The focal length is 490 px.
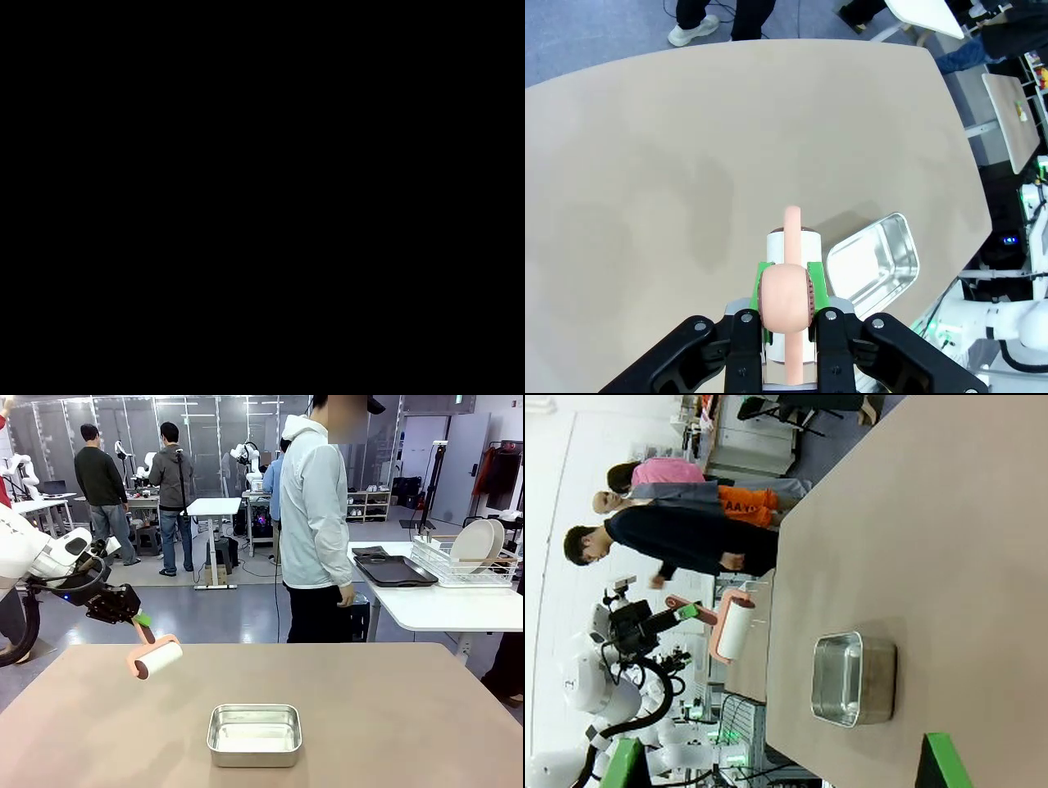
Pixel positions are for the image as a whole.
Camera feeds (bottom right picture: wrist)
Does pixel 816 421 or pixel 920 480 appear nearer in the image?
pixel 920 480

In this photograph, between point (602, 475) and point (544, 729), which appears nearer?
point (544, 729)

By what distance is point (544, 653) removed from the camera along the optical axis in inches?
178.12

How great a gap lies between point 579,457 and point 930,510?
17.169 feet

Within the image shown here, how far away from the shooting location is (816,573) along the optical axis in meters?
0.992

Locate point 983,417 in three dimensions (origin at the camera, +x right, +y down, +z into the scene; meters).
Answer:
(0.218, -0.196, 0.491)

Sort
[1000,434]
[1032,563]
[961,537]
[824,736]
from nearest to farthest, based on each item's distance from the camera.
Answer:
1. [1032,563]
2. [1000,434]
3. [961,537]
4. [824,736]

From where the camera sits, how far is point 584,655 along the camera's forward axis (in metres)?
0.837

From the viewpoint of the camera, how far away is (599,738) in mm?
936

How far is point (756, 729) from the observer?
2108 millimetres

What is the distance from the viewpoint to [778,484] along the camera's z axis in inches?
194.61

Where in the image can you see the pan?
(855, 680)

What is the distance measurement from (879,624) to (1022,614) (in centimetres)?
29.5

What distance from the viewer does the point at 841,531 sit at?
874 mm

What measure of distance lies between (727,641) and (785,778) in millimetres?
1728

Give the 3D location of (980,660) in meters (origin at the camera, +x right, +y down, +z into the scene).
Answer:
(0.195, 0.068, 0.463)

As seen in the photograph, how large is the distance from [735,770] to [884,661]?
165.3 cm

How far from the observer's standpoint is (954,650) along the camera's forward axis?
50.7 centimetres
